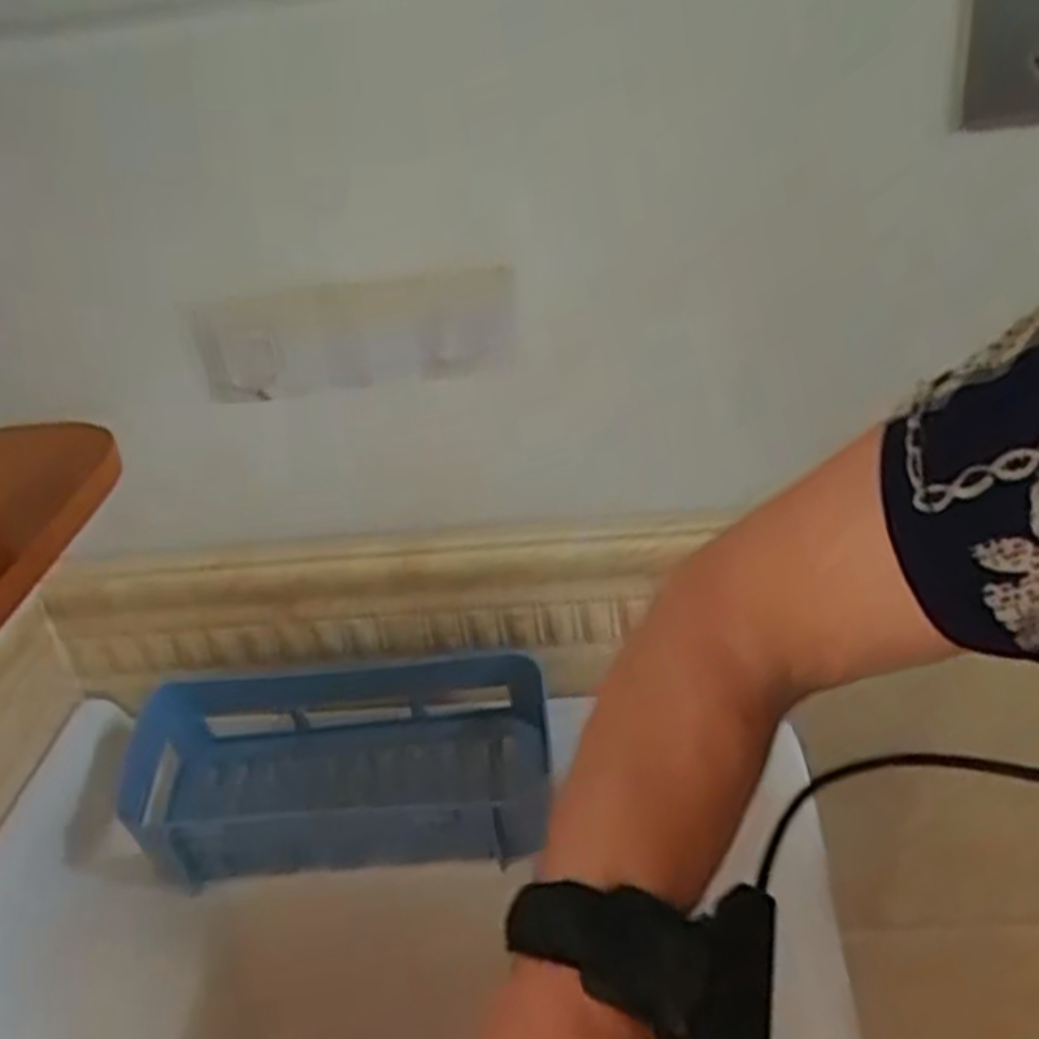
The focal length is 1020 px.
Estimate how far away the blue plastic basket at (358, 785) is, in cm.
65.0
